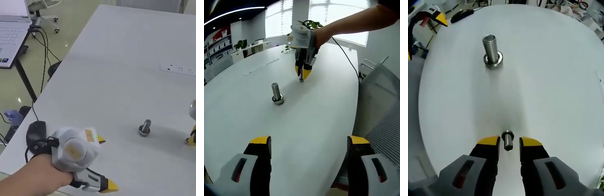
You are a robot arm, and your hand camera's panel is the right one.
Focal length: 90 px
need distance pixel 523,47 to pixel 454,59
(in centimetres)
16.8 cm
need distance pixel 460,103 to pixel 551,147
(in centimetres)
19.6 cm
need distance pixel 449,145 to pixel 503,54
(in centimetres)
22.5 cm
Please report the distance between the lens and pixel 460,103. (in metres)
0.149 m
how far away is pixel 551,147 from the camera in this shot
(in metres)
0.132 m
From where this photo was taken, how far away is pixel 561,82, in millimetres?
158 mm
